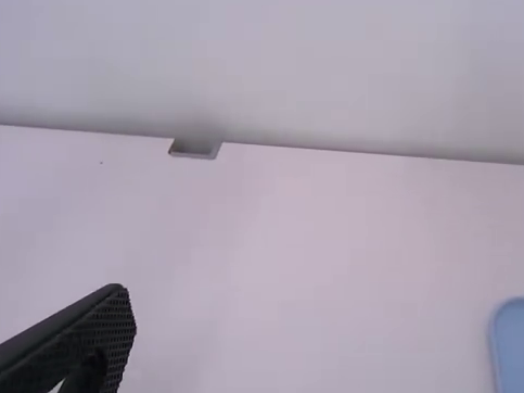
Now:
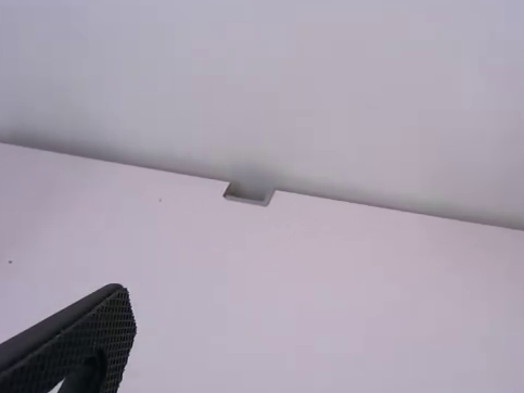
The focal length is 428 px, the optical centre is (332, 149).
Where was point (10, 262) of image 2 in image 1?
out of view
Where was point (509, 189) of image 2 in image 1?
[457, 118]
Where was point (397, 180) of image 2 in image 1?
[345, 120]
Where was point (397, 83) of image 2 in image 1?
[333, 15]
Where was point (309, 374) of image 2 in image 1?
[266, 317]
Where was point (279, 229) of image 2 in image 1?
[228, 180]
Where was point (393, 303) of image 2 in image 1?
[347, 241]
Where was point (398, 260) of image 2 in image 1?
[351, 198]
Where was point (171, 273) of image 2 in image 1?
[118, 235]
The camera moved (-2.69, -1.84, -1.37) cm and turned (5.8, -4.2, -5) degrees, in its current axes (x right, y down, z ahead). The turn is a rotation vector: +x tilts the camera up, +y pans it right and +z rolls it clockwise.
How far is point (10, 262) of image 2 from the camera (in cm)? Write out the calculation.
In image 1: out of view, so can't triangulate
Depth by eye ≈ 48.8 cm
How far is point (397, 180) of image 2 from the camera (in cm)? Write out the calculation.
In image 1: (345, 120)
Lens distortion: small
Without the rotation = (345, 120) rotated by (-5.8, 4.2, 5) degrees = (377, 166)
Shift in x = 377 − 397 = -20 px
Pixels from centre = 377 − 332 = 45 px
Depth = (focal length × move right − pixels from centre × move ahead) ÷ shift = (428 × (-2.69) − 45 × (-1.37)) ÷ (-20) = (-1151.32 − (-61.65)) ÷ (-20) = -1089.67 ÷ (-20) = 54.5 cm
